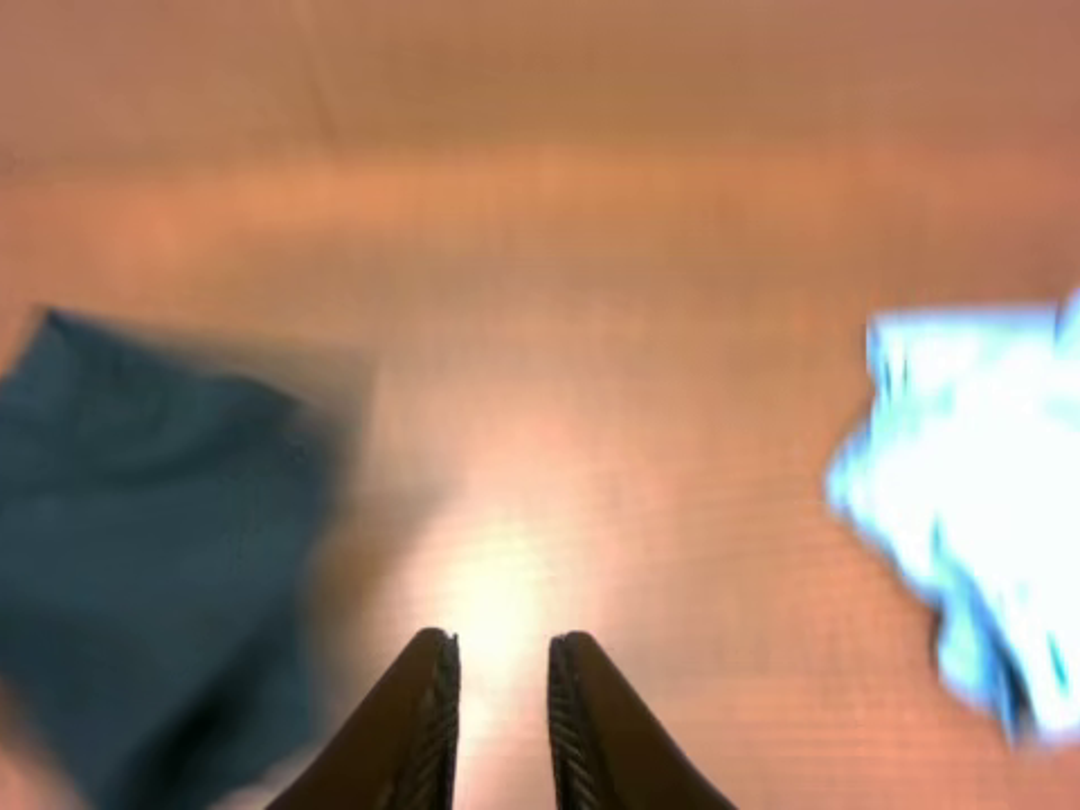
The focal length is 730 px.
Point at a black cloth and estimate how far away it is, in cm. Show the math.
Pixel: (84, 552)
Endpoints: (35, 728), (100, 328)
Span in pixels = sqrt((100 - 35)^2 + (728 - 328)^2) = 405 px
True span ≈ 23.7 cm
Distance from the camera = focal length * true span / span in pixels = 730 * 23.7 / 405 = 42.7 cm
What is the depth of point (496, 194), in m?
0.509
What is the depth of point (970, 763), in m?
0.381
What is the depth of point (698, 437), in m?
0.446
